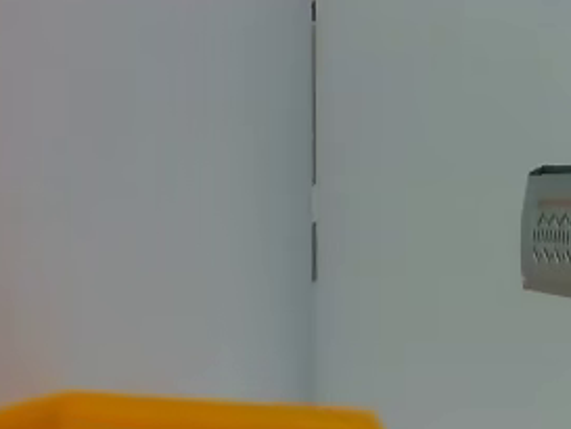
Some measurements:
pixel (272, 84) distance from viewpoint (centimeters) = 89
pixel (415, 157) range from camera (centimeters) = 90
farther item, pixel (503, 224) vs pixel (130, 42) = pixel (503, 224)
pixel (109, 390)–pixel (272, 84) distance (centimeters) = 26
